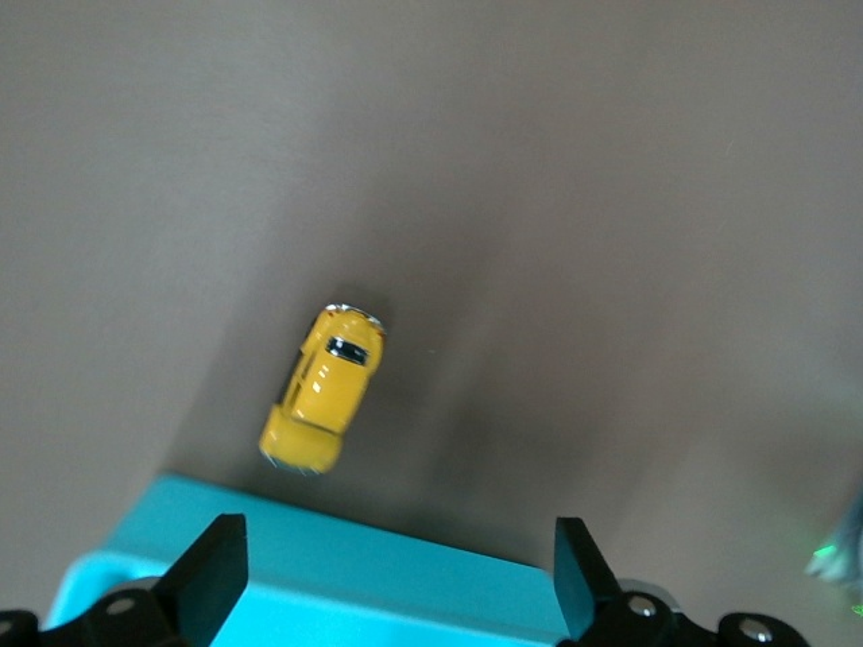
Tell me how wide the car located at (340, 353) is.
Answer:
My estimate is 1.6 inches.
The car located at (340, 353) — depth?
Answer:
Around 11.3 inches.
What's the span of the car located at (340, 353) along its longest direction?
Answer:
It comes to about 4.0 inches.
